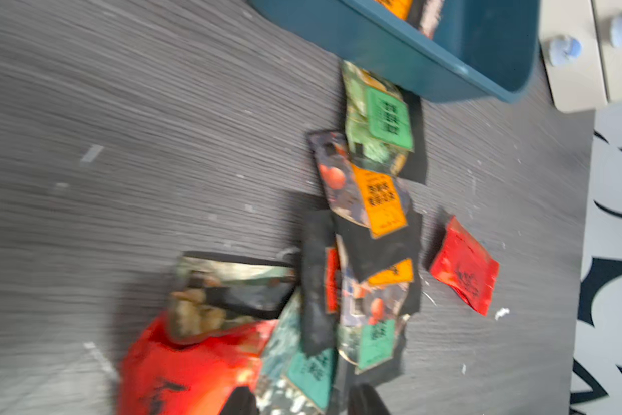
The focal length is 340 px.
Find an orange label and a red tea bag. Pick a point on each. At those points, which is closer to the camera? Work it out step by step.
Orange label: at (380, 196), depth ≈ 22.3 cm
Red tea bag: at (463, 267), depth ≈ 30.6 cm
Compare the depths: 22.3 < 30.6
Closer: orange label
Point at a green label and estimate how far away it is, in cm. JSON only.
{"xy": [376, 345], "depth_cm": 21.9}
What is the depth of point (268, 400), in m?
0.175
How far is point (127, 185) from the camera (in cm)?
15.2
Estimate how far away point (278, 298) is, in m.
0.193
